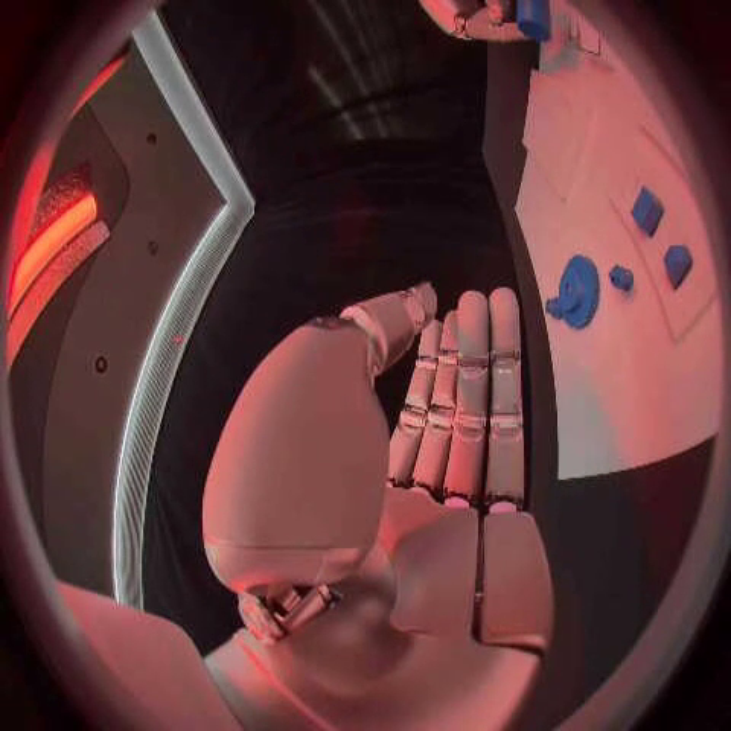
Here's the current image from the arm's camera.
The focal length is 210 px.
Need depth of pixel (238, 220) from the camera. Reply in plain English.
Relative to the camera, pixel (238, 220) sits at a depth of 1389 millimeters.
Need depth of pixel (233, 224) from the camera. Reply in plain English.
Relative to the camera, pixel (233, 224) sits at a depth of 1354 millimeters.
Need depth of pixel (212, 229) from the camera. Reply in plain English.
Relative to the camera, pixel (212, 229) sits at a depth of 1203 millimeters.
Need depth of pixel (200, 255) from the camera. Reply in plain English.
Relative to the camera, pixel (200, 255) sits at a depth of 1124 millimeters.
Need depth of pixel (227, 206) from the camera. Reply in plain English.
Relative to the camera, pixel (227, 206) sits at a depth of 1309 millimeters.
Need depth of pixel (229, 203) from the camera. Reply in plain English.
Relative to the camera, pixel (229, 203) sits at a depth of 1323 millimeters.
